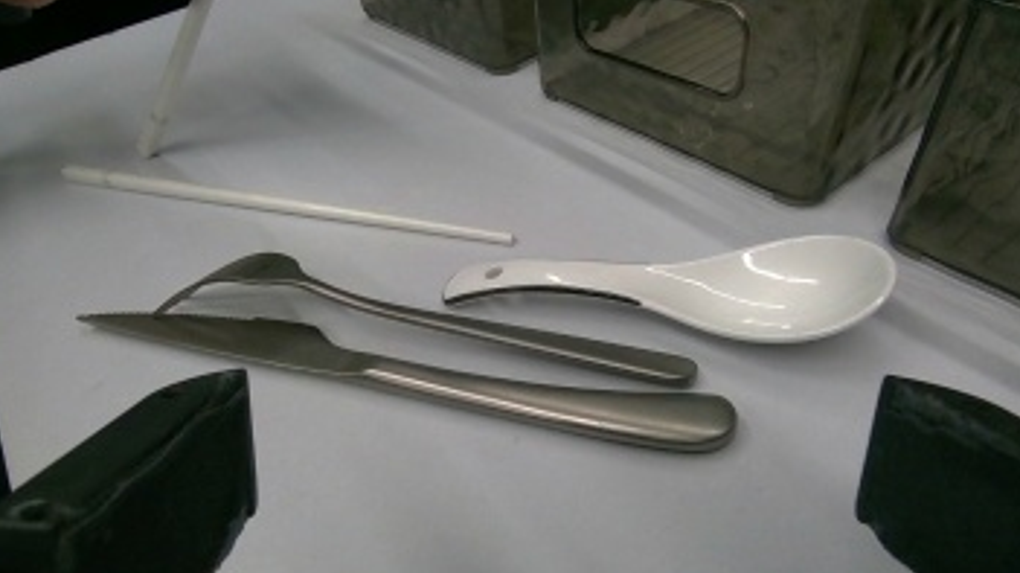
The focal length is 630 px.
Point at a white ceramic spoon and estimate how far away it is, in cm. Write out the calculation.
Location: (716, 286)
Endpoints: (446, 289), (890, 289)
Apparent size = 890 - 446 = 444 px
True size ≈ 12.9 cm
Distance = focal length * true size / apparent size = 630 * 12.9 / 444 = 18.3 cm
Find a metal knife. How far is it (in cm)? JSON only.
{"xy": [457, 379], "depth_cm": 18.8}
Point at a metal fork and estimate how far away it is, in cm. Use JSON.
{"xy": [428, 324], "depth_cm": 20.6}
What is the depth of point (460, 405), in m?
0.187
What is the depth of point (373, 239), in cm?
25.1
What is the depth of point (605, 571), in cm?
14.8
